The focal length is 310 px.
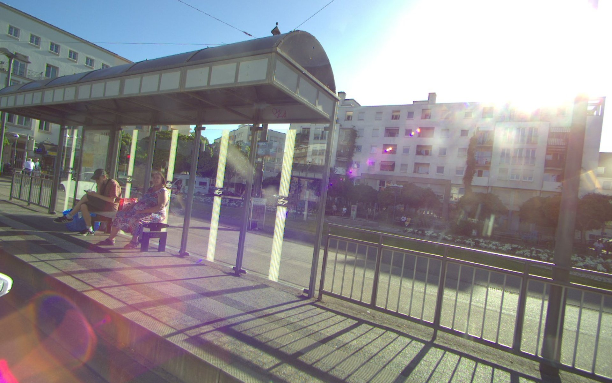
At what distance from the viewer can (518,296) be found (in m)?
7.20

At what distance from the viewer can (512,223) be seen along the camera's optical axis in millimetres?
45500

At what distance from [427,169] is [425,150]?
15.2ft

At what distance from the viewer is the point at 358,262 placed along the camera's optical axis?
8.47m

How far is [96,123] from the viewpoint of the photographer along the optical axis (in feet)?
24.0

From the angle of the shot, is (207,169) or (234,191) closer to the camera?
(207,169)

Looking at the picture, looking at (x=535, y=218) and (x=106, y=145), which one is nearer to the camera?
(x=106, y=145)

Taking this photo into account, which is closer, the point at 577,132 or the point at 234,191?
the point at 577,132

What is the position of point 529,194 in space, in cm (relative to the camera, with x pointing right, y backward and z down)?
(3059, -4322, -70)

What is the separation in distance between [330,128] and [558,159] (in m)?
51.7

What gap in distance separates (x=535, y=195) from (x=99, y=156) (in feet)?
166

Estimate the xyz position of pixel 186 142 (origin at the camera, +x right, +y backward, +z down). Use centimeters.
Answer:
(-1722, -4471, -786)

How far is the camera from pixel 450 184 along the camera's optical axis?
48156 millimetres

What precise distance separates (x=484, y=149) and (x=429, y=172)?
832 cm

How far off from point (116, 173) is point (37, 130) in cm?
4427

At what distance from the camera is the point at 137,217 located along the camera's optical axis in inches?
202

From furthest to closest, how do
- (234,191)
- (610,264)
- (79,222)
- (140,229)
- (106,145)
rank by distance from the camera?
(234,191) → (610,264) → (106,145) → (79,222) → (140,229)

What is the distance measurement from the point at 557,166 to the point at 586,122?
49260 millimetres

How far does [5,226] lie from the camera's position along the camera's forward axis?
18.1ft

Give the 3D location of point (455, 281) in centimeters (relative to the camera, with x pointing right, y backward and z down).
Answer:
(380, -804, 200)

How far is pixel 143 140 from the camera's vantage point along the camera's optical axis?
44646 mm

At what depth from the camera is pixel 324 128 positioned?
4088mm

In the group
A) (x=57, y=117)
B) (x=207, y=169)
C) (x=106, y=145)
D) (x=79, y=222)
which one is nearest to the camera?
(x=79, y=222)
